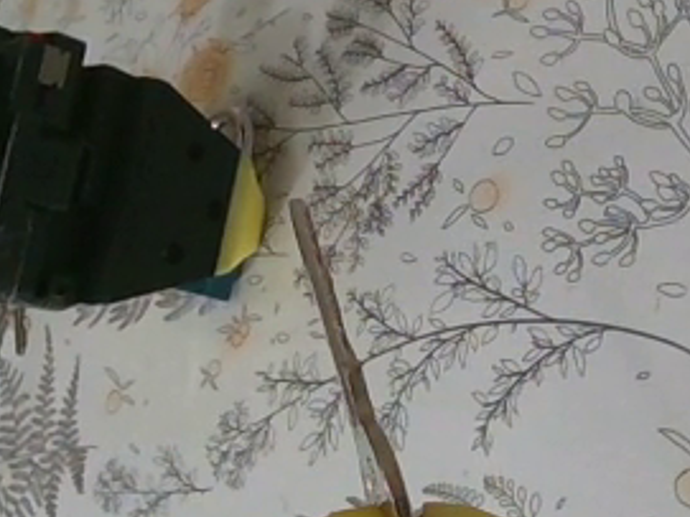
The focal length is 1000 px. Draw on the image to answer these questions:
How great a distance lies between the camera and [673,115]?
224 mm

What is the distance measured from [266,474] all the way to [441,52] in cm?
13.0

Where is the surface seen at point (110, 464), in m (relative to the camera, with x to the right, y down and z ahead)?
(-0.078, 0.068, 0.341)

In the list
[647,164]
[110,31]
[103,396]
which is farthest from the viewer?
[110,31]

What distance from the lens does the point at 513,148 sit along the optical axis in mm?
254

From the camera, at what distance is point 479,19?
0.888 ft

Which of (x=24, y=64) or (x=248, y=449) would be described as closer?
(x=24, y=64)

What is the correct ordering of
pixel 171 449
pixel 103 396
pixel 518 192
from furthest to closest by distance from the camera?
pixel 103 396 → pixel 171 449 → pixel 518 192

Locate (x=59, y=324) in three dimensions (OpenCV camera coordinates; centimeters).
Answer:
(-10.7, 2.4, 38.3)

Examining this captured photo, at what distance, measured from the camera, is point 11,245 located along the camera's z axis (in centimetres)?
23.0

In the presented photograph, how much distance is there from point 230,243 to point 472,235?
0.070 m

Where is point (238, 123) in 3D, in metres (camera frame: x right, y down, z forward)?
(-0.035, -0.045, 0.330)

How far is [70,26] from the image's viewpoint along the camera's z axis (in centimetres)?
43.2

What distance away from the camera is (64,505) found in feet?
1.161

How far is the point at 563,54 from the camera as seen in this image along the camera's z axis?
249mm

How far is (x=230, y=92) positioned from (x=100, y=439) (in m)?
0.126

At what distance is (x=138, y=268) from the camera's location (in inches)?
10.26

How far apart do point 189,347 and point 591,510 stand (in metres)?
0.152

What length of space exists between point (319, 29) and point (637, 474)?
0.570 feet

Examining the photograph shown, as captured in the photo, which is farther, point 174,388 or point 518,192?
point 174,388

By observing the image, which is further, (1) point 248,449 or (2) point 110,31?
(2) point 110,31

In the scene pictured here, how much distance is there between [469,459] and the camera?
0.243 meters

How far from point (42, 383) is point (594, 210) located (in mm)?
236
